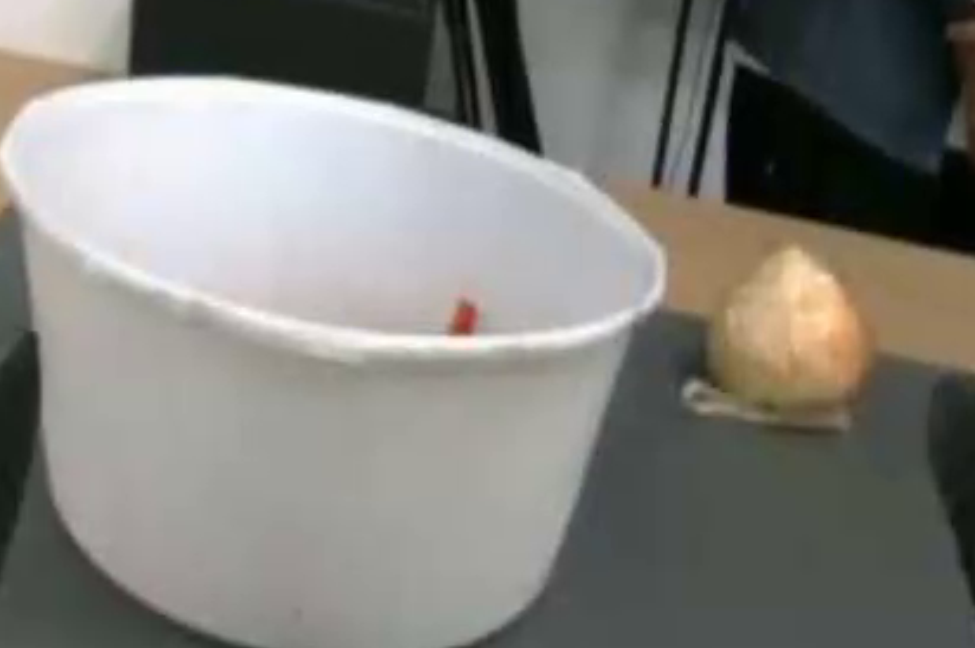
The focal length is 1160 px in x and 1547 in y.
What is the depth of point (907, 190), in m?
1.229
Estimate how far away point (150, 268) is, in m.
0.465
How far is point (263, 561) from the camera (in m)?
0.336
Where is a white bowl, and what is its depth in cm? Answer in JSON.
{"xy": [334, 363], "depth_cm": 30.4}
